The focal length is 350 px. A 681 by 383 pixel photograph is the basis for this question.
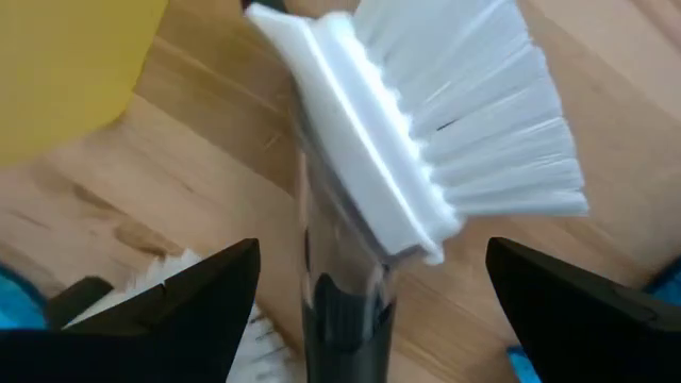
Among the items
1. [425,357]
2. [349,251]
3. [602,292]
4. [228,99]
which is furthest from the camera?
[425,357]

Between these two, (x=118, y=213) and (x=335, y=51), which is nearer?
(x=335, y=51)

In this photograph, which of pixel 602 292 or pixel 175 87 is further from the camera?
pixel 175 87

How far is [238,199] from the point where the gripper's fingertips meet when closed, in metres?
0.052

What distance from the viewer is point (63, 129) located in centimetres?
8.8

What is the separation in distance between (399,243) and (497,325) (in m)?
0.077

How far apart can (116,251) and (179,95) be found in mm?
70

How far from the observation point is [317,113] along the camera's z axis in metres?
0.075

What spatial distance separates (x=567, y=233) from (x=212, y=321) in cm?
11.2

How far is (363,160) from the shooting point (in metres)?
0.075

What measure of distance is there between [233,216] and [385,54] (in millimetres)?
81

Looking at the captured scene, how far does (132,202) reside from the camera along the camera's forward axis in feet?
0.417

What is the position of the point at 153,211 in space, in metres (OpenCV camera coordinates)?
(-0.071, 0.007, 0.127)

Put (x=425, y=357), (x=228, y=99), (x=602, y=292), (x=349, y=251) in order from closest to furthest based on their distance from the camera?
(x=602, y=292), (x=349, y=251), (x=228, y=99), (x=425, y=357)

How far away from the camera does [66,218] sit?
0.436 feet

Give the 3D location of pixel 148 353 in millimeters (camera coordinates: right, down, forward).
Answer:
(-32, 26, 55)

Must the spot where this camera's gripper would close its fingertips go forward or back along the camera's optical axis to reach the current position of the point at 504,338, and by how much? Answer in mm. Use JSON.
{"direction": "forward", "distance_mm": 22}

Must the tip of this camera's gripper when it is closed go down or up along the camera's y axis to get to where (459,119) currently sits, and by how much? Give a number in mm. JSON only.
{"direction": "up", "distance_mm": 34}

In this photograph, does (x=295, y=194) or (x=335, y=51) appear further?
(x=295, y=194)

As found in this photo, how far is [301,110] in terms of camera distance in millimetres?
78

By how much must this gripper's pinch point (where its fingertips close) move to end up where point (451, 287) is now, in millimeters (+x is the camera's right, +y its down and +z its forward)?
(29, 16, 17)

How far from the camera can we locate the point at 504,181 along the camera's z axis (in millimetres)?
73

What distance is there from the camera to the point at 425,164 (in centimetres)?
7.5

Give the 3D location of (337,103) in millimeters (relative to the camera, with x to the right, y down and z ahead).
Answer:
(-1, -18, 72)

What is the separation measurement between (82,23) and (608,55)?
133 mm

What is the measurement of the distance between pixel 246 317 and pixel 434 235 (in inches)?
2.21

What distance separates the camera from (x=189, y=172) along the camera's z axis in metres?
0.120
